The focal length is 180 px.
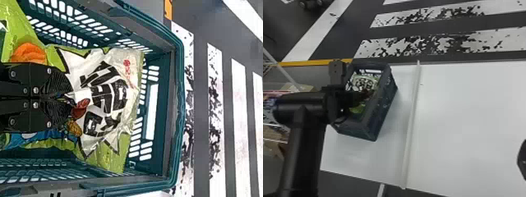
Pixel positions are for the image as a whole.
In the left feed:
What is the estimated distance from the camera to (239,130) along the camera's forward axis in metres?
2.716

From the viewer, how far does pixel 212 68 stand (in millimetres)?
2301

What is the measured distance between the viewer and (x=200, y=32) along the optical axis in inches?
85.42

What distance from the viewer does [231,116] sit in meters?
2.569

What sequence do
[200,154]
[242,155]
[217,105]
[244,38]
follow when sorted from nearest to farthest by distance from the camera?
[200,154]
[217,105]
[242,155]
[244,38]

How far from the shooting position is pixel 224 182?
7.511 feet

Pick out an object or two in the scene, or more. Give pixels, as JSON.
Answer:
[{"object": "blue-and-green bag", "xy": [40, 139]}, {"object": "crate", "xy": [177, 114]}]

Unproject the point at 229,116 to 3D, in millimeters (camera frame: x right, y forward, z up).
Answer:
(1359, 2515, -247)

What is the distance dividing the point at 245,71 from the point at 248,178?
1.751 metres

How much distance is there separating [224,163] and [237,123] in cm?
69.9

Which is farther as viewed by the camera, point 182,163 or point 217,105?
point 217,105

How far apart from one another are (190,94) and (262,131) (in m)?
2.495

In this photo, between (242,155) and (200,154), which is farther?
(242,155)

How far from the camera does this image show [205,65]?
2.203 meters

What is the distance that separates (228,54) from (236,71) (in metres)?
0.347

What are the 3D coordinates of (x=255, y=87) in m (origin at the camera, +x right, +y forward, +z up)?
(2.335, 3.381, 0.209)

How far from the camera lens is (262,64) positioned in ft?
12.428

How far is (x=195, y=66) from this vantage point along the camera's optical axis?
2033mm
